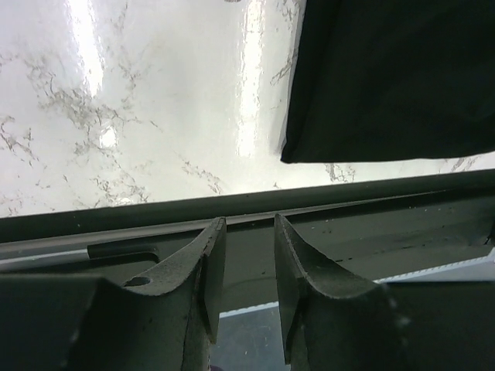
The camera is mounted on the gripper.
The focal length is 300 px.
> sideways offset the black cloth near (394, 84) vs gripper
right by 10.2 cm
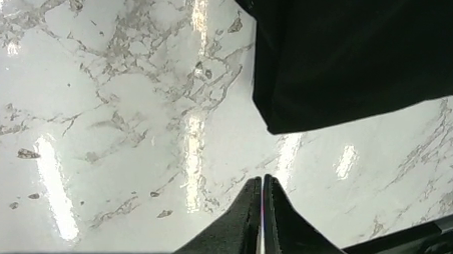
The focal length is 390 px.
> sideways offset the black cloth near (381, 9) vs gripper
right by 5.8 cm
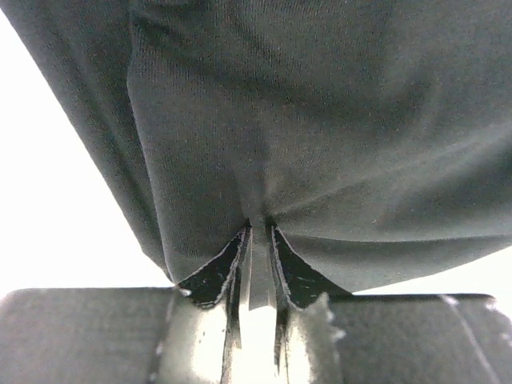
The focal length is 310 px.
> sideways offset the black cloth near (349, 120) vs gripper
right by 3.0 cm
